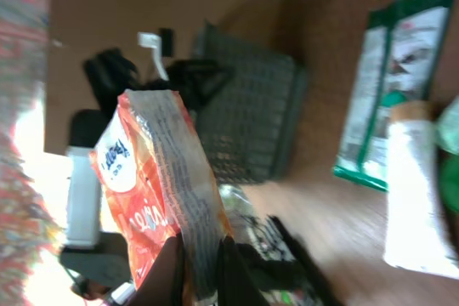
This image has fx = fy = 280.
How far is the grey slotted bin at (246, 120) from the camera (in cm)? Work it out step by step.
True span ≈ 35.0 cm
Opposite edges: (249, 43), (249, 183)
Span in pixels = 183 - 43 = 140 px
Distance from the camera = focal length * true span / span in pixels = 280 * 35.0 / 140 = 70.0 cm
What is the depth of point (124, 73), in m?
0.459
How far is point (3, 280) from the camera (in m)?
1.833
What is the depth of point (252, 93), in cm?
67.1
